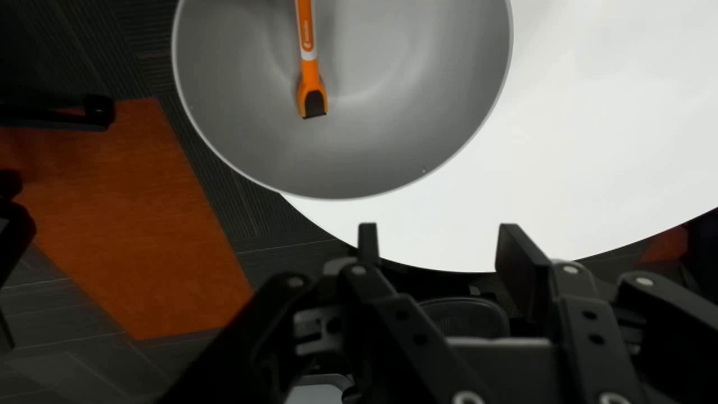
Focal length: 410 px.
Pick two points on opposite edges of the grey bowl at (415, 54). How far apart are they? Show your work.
Real size: about 18.8 cm
Edge pixels: (182, 99), (496, 99)
Apparent size = 496 - 182 = 314 px
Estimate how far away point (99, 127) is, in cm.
108.2
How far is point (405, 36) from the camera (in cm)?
28.3
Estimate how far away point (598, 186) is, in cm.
42.4
